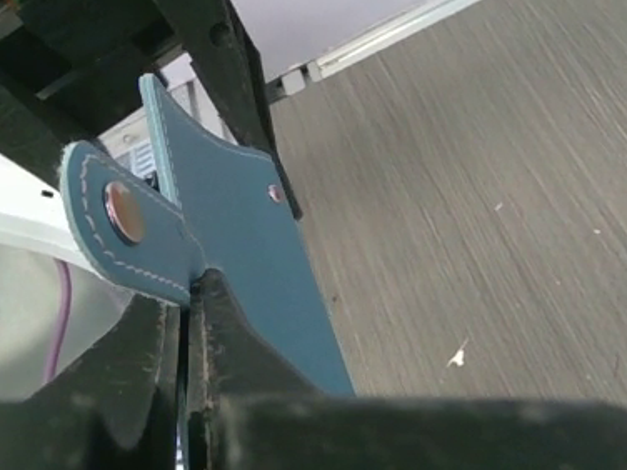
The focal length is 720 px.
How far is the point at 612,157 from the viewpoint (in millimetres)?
549

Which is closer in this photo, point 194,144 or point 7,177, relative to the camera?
point 194,144

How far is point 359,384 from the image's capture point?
0.530m

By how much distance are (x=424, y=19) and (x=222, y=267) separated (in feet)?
2.043

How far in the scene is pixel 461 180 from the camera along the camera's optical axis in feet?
1.926

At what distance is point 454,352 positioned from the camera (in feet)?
1.693

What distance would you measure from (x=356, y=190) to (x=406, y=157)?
0.050 m

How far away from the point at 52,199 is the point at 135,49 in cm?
23.2

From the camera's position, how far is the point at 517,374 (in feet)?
1.618

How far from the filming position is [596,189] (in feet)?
1.773

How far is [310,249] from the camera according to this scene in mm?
610

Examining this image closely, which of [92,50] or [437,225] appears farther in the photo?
[437,225]

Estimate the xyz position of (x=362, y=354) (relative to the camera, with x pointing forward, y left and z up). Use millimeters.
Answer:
(542, -33, -86)

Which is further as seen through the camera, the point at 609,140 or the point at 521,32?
the point at 521,32

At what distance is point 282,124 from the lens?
2.304 ft

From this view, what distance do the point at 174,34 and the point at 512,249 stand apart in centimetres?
35.5

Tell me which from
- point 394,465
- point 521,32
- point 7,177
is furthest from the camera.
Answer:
point 521,32

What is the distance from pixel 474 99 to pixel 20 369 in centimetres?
47.8

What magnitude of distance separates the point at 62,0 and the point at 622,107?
1.534 ft

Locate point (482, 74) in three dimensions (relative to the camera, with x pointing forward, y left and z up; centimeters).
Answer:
(63.6, -14.1, 13.8)

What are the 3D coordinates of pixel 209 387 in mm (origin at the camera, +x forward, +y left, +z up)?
(85, 12, -18)

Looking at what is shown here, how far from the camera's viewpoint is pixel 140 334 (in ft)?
0.332

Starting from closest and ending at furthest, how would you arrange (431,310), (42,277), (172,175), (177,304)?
1. (177,304)
2. (172,175)
3. (431,310)
4. (42,277)
